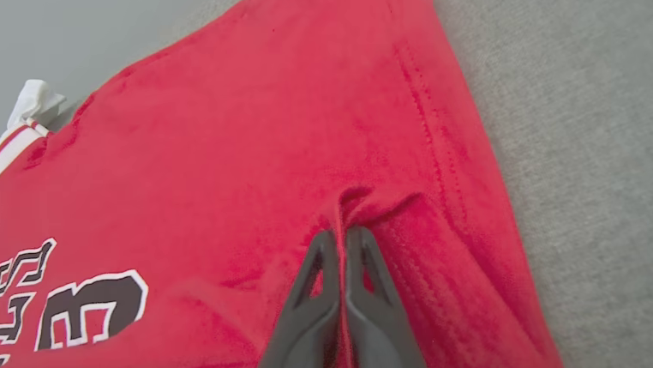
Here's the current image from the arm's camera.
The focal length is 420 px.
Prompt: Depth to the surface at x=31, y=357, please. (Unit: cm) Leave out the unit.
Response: 18.1

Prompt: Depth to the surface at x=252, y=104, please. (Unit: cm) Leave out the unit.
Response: 17.9

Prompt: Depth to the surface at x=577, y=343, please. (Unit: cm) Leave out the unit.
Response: 9.6

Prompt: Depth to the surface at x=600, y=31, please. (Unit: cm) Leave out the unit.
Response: 12.5

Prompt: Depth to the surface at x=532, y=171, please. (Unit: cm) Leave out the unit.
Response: 11.8

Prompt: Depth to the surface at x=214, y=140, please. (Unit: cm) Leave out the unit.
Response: 18.2

